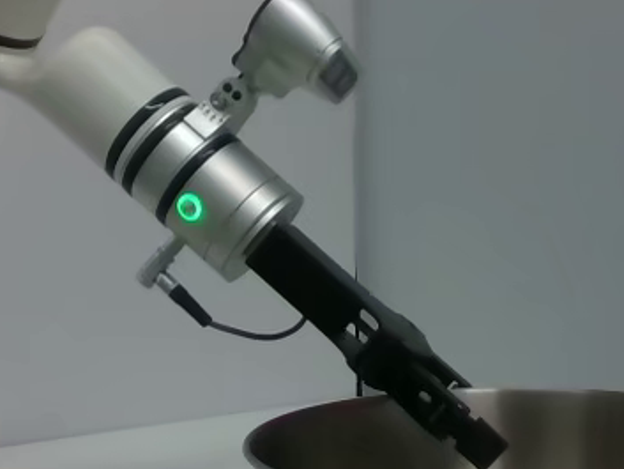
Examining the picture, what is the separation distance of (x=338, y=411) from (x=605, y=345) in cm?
36.8

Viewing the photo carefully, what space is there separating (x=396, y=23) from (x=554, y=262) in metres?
0.279

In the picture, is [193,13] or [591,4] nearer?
[591,4]

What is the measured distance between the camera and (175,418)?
930 millimetres

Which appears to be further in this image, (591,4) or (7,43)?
(591,4)

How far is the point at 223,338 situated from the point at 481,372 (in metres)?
0.230

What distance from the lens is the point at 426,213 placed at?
968 millimetres

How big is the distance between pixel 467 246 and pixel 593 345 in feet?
0.502

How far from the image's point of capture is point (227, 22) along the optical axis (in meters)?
0.944

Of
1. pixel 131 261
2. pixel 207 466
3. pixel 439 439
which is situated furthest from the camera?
pixel 131 261

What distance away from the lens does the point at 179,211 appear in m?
0.534

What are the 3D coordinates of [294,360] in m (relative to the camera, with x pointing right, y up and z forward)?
(-0.017, -0.118, 0.999)

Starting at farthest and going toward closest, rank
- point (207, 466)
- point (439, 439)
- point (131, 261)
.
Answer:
point (131, 261)
point (207, 466)
point (439, 439)

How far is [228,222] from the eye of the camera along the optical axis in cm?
52.4

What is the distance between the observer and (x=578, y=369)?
83.4 cm

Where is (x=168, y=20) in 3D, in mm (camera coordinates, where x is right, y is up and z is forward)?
(-120, 180, 912)

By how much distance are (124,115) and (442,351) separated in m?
0.500

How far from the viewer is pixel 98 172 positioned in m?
0.880

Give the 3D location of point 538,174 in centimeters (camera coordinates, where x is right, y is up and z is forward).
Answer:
(18.1, 4.8, 85.6)

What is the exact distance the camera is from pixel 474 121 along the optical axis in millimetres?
911

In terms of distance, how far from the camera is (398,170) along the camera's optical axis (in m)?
0.996

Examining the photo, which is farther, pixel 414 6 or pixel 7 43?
pixel 414 6

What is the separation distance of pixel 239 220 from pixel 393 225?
0.500 m
